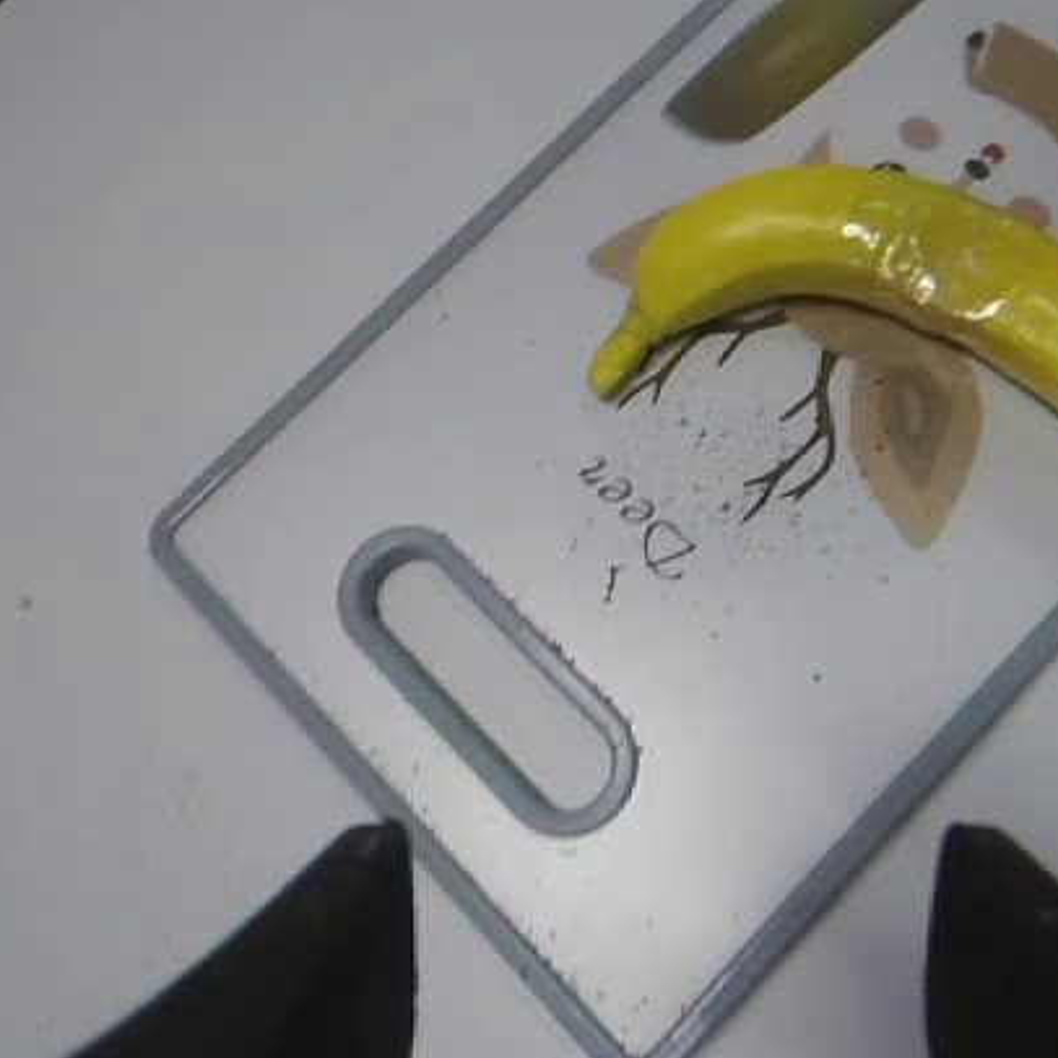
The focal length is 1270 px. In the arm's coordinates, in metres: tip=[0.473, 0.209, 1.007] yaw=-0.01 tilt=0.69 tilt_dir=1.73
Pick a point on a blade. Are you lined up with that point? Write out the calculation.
Blade: at (791, 50)
Going straight down, the gripper lands at: (777, 981)
Error right in the image ≈ 0.011 m
Error up in the image ≈ 0.283 m
Image right, in the arm's axes = (cos(yaw), sin(yaw)) = (cos(-0.01), sin(-0.01)) = (1.000, -0.010)
Image up, in the arm's axes = (-sin(yaw), cos(yaw)) = (0.010, 1.000)
Move = error right · image right + error up · image up = 0.011 · (1.000, -0.010) + 0.283 · (0.010, 1.000) = (0.014, 0.283) m
Target = tip + move = (0.473, 0.209) + (0.014, 0.283) = (0.487, 0.492) m
Distance to move = √(0.014² + 0.283²) = 0.283 m
Lined up (within 0.02 m)? 0.283 ≥ 0.02, so no
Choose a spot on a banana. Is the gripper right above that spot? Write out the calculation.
Banana: at (890, 243)
Going straight down, the gripper lands at: (777, 981)
Error right in the image ≈ 0.037 m
Error up in the image ≈ 0.193 m
Image right, in the arm's axes = (cos(yaw), sin(yaw)) = (cos(-0.01), sin(-0.01)) = (1.000, -0.010)
Image up, in the arm's axes = (-sin(yaw), cos(yaw)) = (0.010, 1.000)
Move = error right · image right + error up · image up = 0.037 · (1.000, -0.010) + 0.193 · (0.010, 1.000) = (0.039, 0.193) m
Target = tip + move = (0.473, 0.209) + (0.039, 0.193) = (0.512, 0.402) m
Distance to move = √(0.039² + 0.193²) = 0.197 m
Lined up (within 0.02 m)? 0.197 ≥ 0.02, so no
